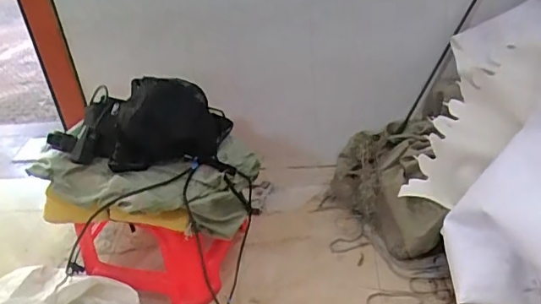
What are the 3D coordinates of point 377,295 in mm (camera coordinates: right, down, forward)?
(219, 295, 1040)

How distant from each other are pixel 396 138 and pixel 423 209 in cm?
25.0

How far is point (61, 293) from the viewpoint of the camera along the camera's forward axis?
3.106ft

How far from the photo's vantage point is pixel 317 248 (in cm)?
115.6

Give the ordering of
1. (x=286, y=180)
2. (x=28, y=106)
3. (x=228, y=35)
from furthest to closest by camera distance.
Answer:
1. (x=28, y=106)
2. (x=286, y=180)
3. (x=228, y=35)

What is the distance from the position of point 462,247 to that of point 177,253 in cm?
54.0

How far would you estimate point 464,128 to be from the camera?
46.56 inches

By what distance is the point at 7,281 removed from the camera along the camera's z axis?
103.7cm

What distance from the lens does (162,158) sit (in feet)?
2.946

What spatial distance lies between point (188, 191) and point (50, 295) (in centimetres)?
33.7

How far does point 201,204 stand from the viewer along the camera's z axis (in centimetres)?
88.7

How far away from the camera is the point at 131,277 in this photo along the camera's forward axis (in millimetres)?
1008

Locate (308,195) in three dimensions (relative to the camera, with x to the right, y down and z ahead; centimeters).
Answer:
(9.8, 11.4, 132.9)

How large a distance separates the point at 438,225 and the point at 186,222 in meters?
0.539

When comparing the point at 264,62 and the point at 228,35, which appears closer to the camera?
the point at 228,35

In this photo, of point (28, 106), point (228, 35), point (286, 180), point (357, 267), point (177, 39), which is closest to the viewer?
point (228, 35)

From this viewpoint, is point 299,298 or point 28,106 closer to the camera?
point 299,298

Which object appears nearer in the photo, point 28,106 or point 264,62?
point 264,62

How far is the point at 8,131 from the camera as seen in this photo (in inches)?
63.65

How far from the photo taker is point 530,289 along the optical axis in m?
0.937

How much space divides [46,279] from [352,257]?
25.90 inches

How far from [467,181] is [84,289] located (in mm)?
847

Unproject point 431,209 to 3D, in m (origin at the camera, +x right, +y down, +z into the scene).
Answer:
(0.341, 0.121, 1.076)
